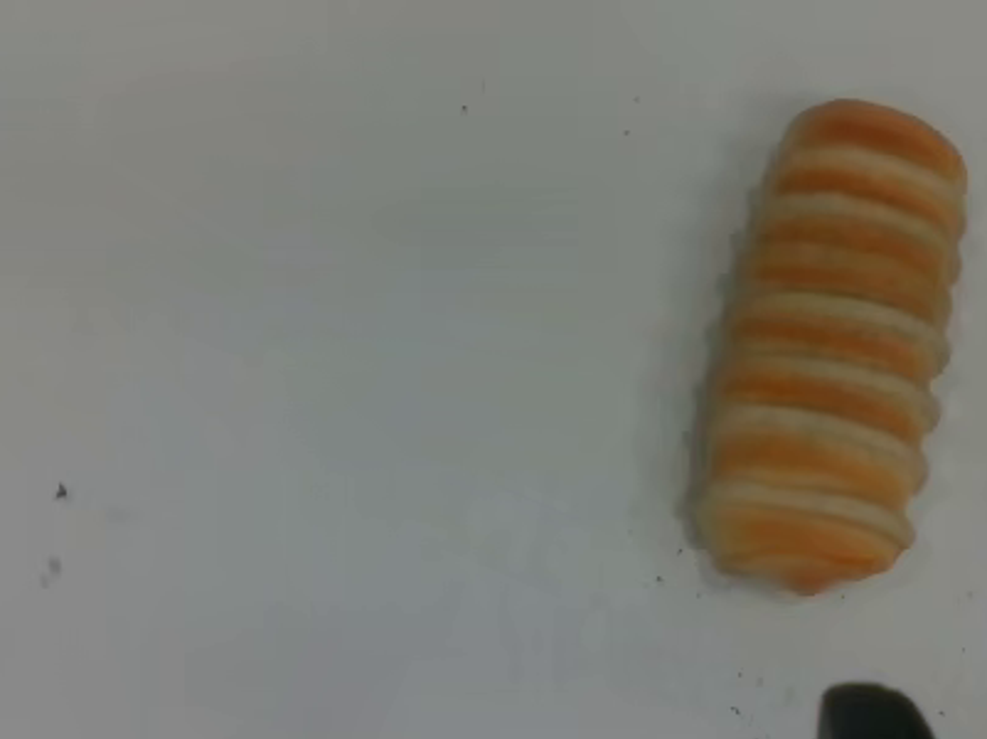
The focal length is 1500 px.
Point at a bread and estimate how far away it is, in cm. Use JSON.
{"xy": [828, 346], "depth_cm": 41.6}
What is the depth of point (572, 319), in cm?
44.9
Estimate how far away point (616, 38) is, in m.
0.477
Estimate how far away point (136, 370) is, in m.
0.425
